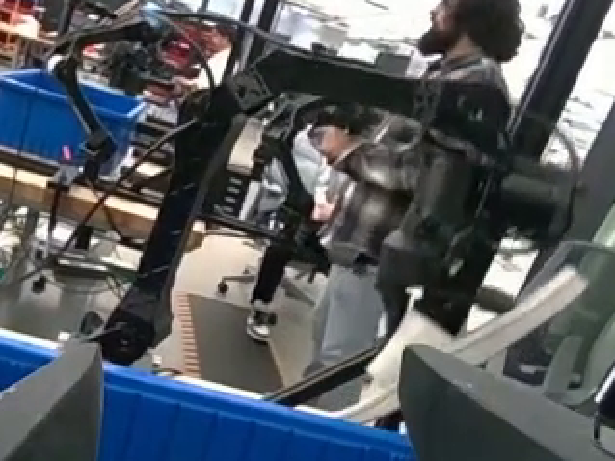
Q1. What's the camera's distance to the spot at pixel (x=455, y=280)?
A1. around 651 millimeters

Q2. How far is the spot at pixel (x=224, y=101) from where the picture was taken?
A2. around 685 millimeters

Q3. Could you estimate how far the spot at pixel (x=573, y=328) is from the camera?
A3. around 2384 millimeters

